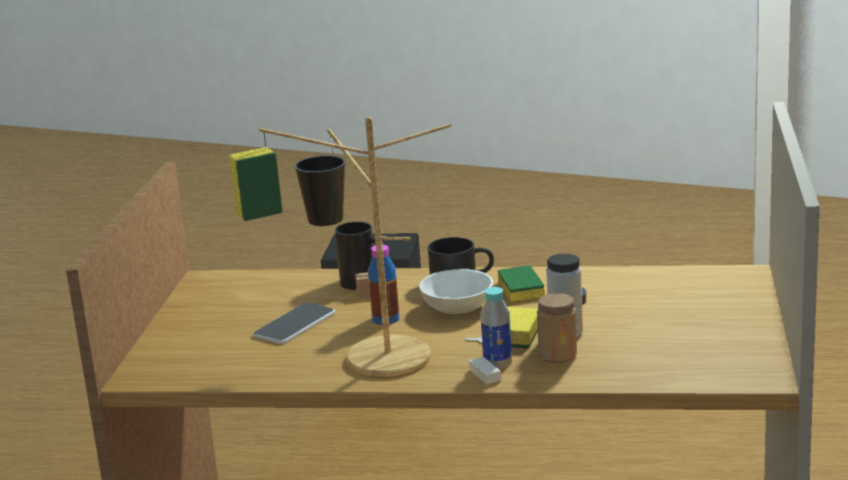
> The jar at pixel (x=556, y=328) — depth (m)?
2.42
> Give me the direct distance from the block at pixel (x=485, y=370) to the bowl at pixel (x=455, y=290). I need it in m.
0.36
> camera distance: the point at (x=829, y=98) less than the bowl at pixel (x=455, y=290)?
no
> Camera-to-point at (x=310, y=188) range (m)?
2.47
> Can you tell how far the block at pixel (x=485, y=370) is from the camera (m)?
2.40
